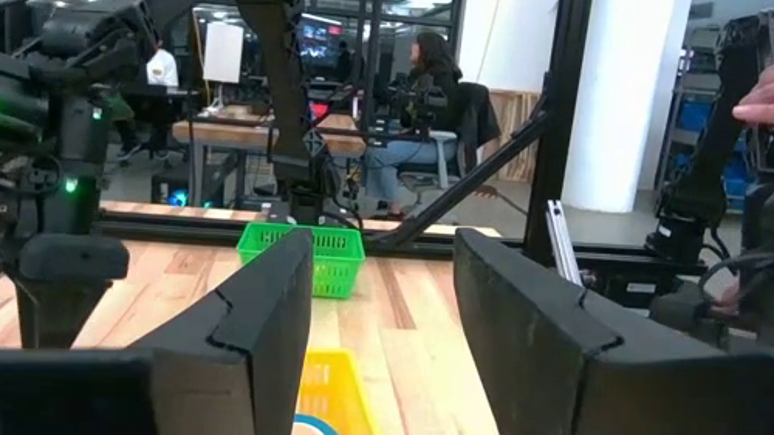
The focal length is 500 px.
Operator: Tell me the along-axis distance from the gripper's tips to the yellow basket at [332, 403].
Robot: Approx. 8.0 inches.
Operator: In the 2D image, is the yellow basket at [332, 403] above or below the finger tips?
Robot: In the 2D image, the yellow basket at [332, 403] is below the finger tips.
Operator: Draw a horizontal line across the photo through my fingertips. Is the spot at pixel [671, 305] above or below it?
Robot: The spot at pixel [671, 305] appears below the fingertips in the photo.
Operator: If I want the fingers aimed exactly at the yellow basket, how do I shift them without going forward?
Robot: That's 0.7 inches to the left and 9.9 inches down.
